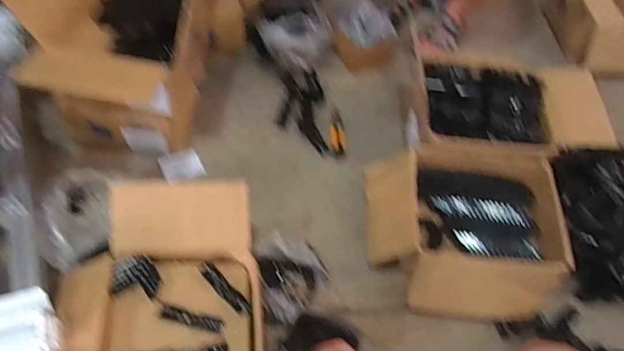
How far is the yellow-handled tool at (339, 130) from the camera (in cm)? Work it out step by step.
Edge pixels: (336, 108), (338, 157)
Real size across the line of sight ≈ 12.9 cm
Size in the image = √((338 − 336)² + (157 − 108)²) = 49 px
Focal length ≈ 430 px
Depth = focal length × real size ÷ size in the image = 430 × 12.9 ÷ 49 = 113.2 cm
